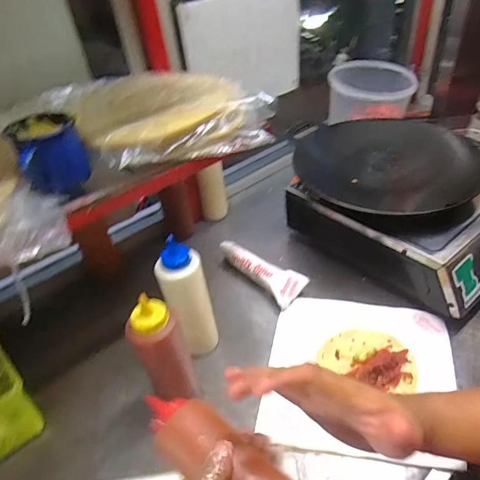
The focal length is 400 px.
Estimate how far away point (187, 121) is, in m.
0.525
